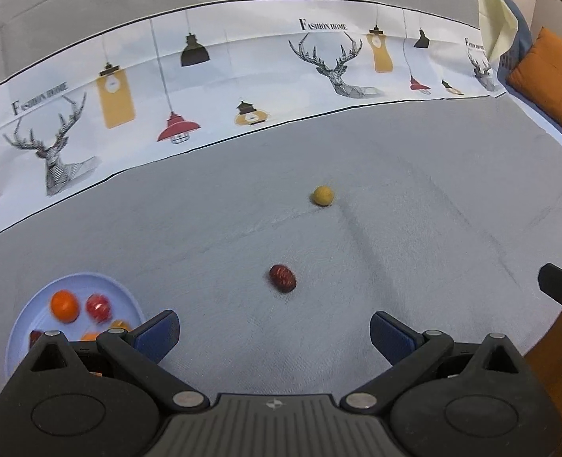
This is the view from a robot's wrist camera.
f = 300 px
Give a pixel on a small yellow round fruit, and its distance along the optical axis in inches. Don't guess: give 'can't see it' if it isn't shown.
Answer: (322, 195), 14.8 inches
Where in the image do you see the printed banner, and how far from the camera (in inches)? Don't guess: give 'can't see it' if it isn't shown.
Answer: (245, 77), 21.1 inches
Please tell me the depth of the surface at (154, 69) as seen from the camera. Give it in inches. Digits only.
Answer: 18.2
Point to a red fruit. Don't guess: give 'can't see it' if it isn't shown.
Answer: (98, 306)
